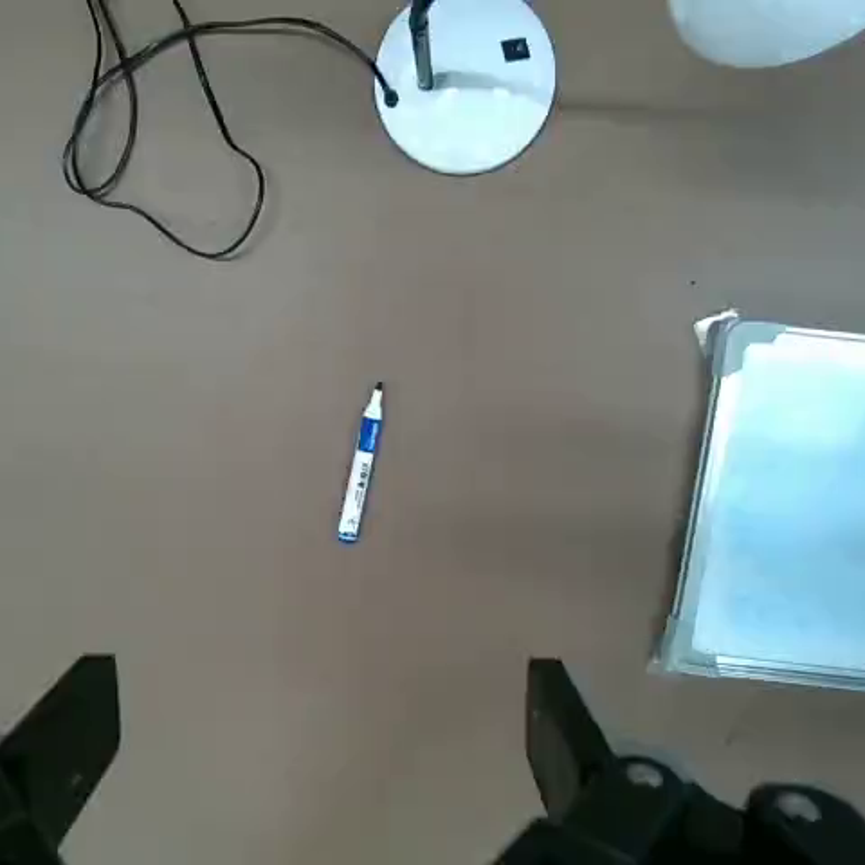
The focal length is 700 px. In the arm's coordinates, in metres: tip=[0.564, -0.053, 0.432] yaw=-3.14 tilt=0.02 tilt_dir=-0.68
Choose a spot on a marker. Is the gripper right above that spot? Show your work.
Marker: at (361, 467)
Spot straight below the gripper: (370, 446)
Gap right in the picture ≈ -0.008 m
Gap up in the picture ≈ -0.017 m
Picture right, in the arm's axes = (cos(yaw), sin(yaw)) = (cos(-3.14), sin(-3.14)) = (-1.000, -0.002)
Picture up, in the arm's axes = (-sin(yaw), cos(yaw)) = (0.002, -1.000)
Move = gap right * picture right + gap up * picture up = -0.008 * (-1.000, -0.002) + (-0.017) * (0.002, -1.000) = (0.008, 0.017) m
Target = tip + move = (0.564, -0.053) + (0.008, 0.017) = (0.572, -0.036) m
Length of the move = sqrt(0.008^2 + 0.017^2) = 0.019 m
Lined up (within 0.02 m)? 0.019 < 0.02, so yes
